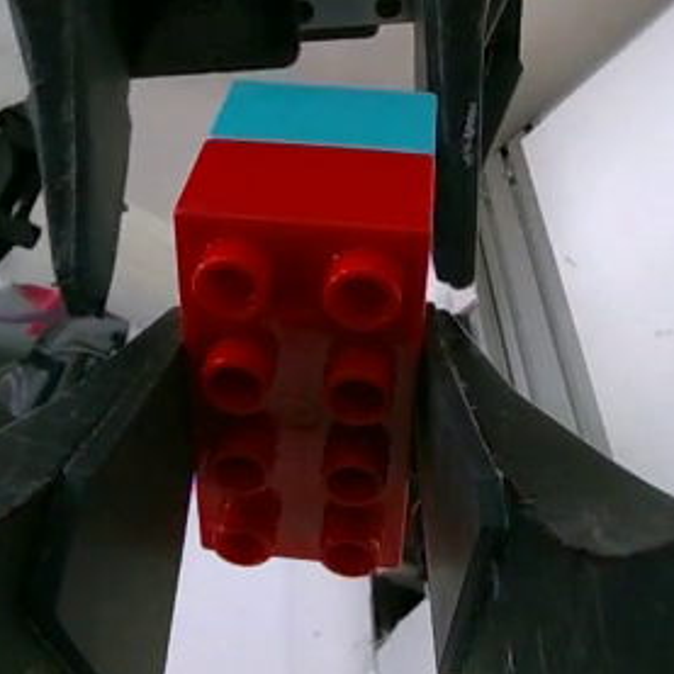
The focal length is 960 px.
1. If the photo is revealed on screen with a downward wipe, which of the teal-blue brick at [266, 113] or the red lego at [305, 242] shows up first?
The teal-blue brick.
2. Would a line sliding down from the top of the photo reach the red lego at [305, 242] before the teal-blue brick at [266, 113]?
No.
